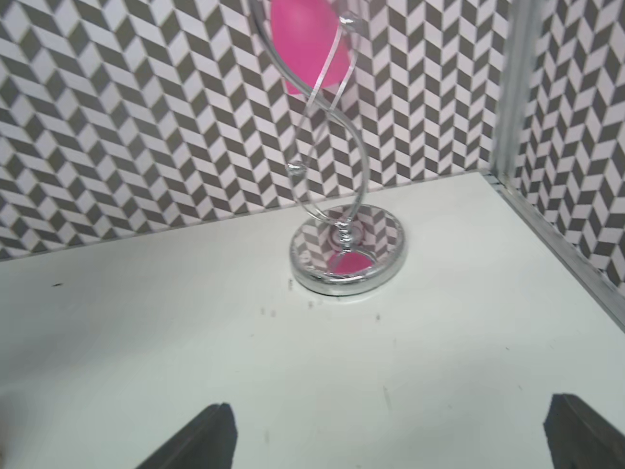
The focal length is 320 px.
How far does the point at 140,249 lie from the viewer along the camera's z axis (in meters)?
0.500

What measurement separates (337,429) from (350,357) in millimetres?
63

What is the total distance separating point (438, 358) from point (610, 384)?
149 mm

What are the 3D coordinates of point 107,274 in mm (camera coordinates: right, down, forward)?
(-263, 49, 465)

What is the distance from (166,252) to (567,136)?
1.837ft

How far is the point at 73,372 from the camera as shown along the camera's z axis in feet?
1.155

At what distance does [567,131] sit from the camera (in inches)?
14.49

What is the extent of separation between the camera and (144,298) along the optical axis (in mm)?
419

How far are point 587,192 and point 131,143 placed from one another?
0.604 meters

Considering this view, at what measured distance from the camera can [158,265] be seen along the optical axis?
1.529 ft

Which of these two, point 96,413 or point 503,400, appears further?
point 96,413

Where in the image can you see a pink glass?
(304,34)

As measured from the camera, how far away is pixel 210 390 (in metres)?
0.307

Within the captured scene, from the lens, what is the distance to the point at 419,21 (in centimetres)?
41.1

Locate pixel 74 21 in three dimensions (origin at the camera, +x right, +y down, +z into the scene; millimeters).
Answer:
(-268, -227, 408)

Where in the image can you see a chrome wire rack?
[350,254]

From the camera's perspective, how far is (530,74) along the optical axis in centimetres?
42.2

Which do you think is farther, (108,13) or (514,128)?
(514,128)

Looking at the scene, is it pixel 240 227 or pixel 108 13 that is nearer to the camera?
pixel 108 13
